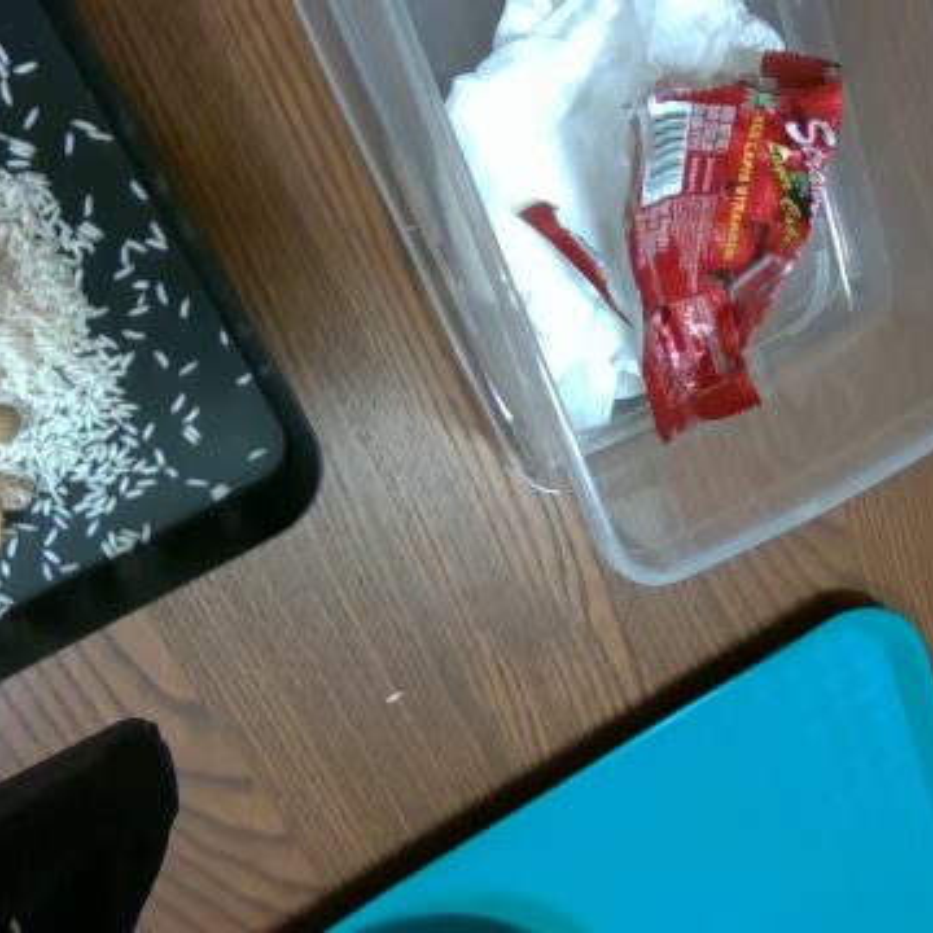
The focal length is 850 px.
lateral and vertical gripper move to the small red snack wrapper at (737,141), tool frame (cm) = right by 5.1, up by 4.9
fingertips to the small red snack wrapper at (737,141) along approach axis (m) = 0.216
